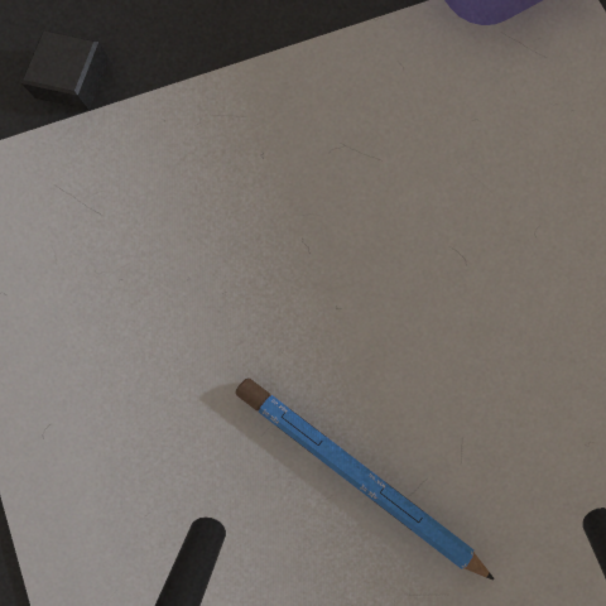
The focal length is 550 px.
Q: Of the pencil and the point at [17, 443], which is nearer to your fingertips?
A: the pencil
